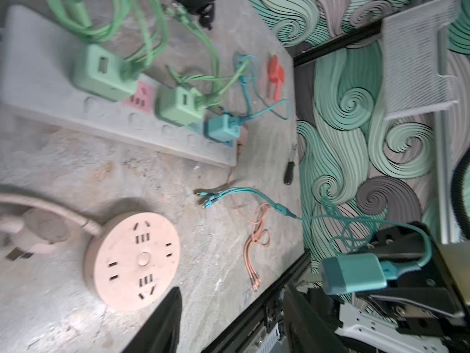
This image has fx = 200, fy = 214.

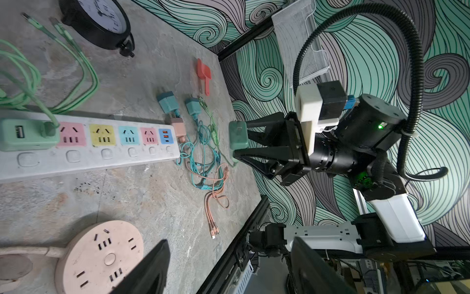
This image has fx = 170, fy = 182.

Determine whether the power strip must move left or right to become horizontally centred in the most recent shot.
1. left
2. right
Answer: 2.
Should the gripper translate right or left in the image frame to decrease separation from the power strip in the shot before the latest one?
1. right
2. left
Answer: 2.
